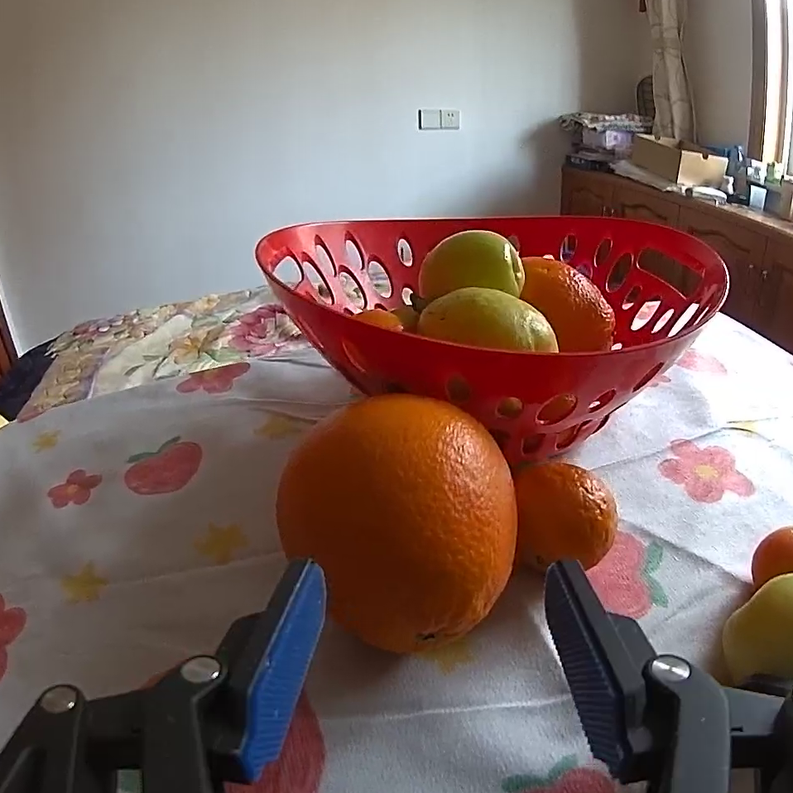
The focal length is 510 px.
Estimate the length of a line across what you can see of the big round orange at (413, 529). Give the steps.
Actual span ≈ 7.7 cm
Edges: (329, 417), (481, 620)
Span in pixels = √((481 - 329)² + (620 - 417)²) = 254 px
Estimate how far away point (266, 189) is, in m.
1.737
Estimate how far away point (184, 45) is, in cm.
128.2
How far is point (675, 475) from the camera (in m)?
0.249
